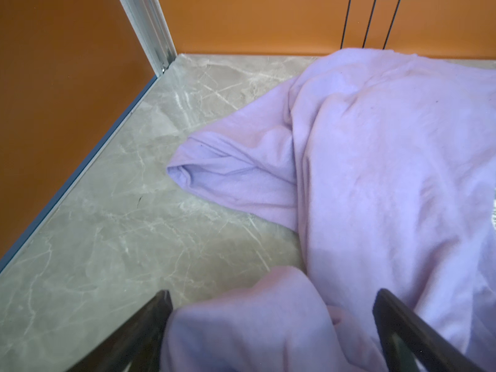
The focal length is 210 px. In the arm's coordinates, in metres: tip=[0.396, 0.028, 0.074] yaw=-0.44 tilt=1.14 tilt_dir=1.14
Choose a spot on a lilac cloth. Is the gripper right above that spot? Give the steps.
Lilac cloth: at (365, 155)
Spot straight below the gripper: (276, 322)
Error right in the picture ≈ 0.078 m
Error up in the picture ≈ 0.106 m
Picture right, in the arm's axes = (cos(yaw), sin(yaw)) = (cos(-0.44), sin(-0.44)) = (0.905, -0.426)
Picture up, in the arm's axes = (-sin(yaw), cos(yaw)) = (0.426, 0.905)
Move = error right * picture right + error up * picture up = 0.078 * (0.905, -0.426) + 0.106 * (0.426, 0.905) = (0.116, 0.063) m
Goal = tip + move = (0.396, 0.028) + (0.116, 0.063) = (0.512, 0.091) m
Length of the move = sqrt(0.116^2 + 0.063^2) = 0.132 m
Lined up (within 0.02 m)? 0.132 >= 0.02, so no
